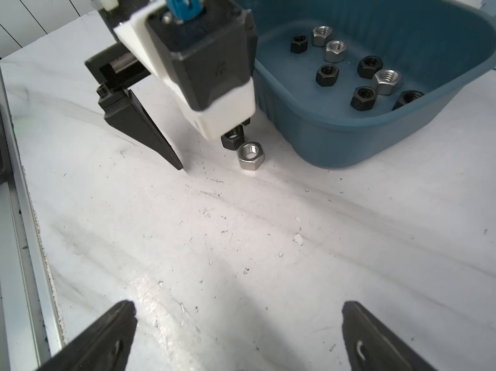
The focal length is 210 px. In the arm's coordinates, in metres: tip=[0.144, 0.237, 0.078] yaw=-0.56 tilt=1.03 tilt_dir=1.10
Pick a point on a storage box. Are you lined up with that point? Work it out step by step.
Storage box: at (371, 132)
Where the gripper would land if lowered straight down: (253, 321)
Offset right in the image ≈ 0.089 m
Offset up in the image ≈ 0.102 m
Image right, in the arm's axes = (cos(yaw), sin(yaw)) = (cos(-0.56), sin(-0.56)) = (0.847, -0.531)
Image up, in the arm's axes = (-sin(yaw), cos(yaw)) = (0.531, 0.847)
Move = offset right × image right + offset up × image up = 0.089 × (0.847, -0.531) + 0.102 × (0.531, 0.847) = (0.130, 0.039) m
Target = tip + move = (0.144, 0.237) + (0.130, 0.039) = (0.274, 0.276) m
Length of the move = √(0.130² + 0.039²) = 0.136 m
Lined up (within 0.02 m)? 0.136 ≥ 0.02, so no
